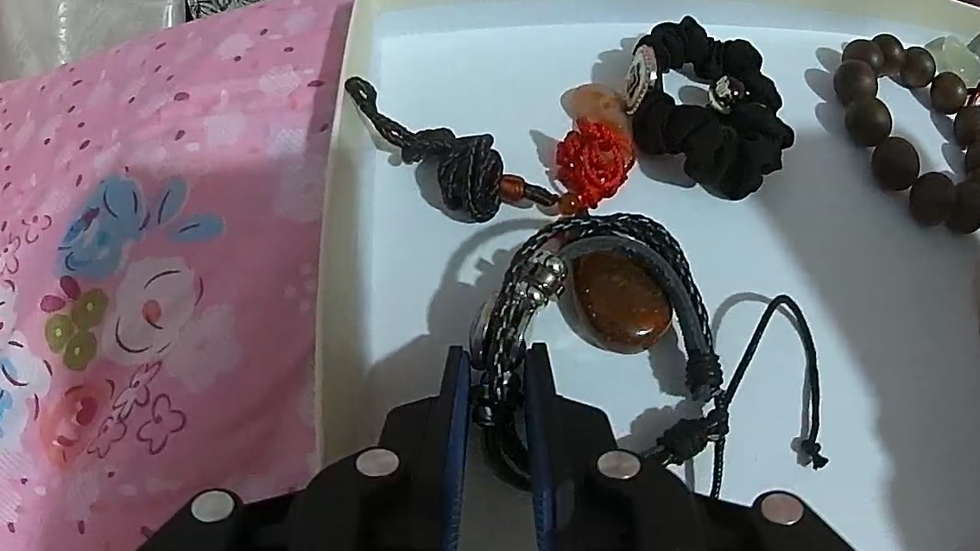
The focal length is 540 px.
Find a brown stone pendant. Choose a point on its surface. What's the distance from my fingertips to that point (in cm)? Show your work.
Where the fingertips would meet: pixel (493, 372), depth ≈ 13.1 cm
Brown stone pendant: pixel (621, 304), depth ≈ 13.1 cm
Ahead = object depth − fingertip depth = 13.1 − 13.1 = 0.0 cm
Right of the fingertips ≈ 3.2 cm
Down from the fingertips ≈ -1.7 cm
Distance = √(ahead² + right² + down²) = √(0.0² + 3.2² + (-1.7)²) = 3.6 cm
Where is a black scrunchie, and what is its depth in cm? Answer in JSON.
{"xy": [720, 123], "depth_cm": 14.7}
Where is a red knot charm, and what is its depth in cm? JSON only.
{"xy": [595, 161], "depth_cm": 15.0}
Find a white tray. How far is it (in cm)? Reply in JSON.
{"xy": [884, 528], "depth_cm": 10.4}
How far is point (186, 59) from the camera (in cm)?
18.7
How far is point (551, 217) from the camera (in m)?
0.154
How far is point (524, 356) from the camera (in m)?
0.114
